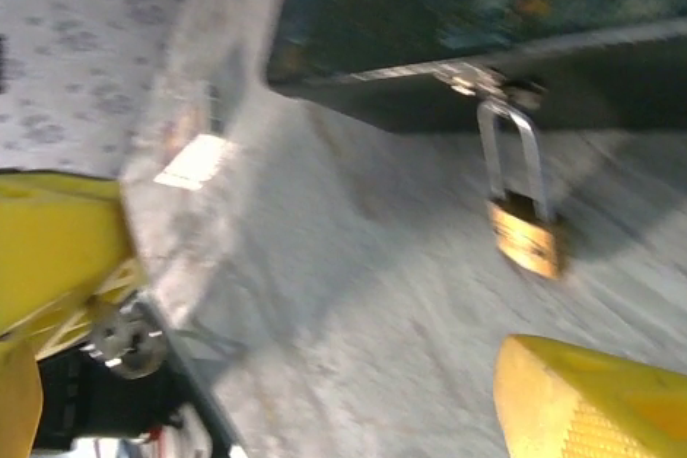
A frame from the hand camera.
How far does the hand have to reach forward to get level with the padlock @ (524, 238)? I need it in centimetres.
11.1
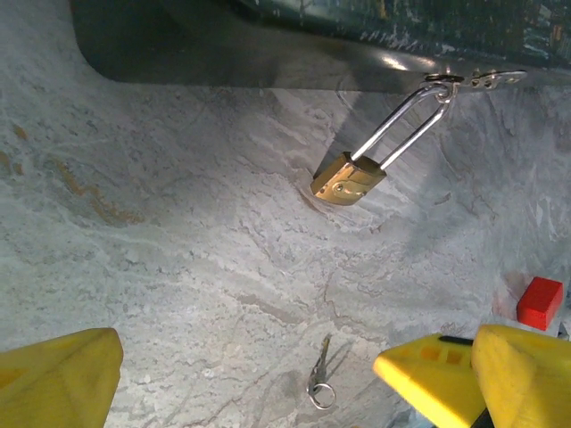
How far does the hand have to reach forward to get level with the small brass padlock @ (350, 177)? I need it in centimetres.
8.8
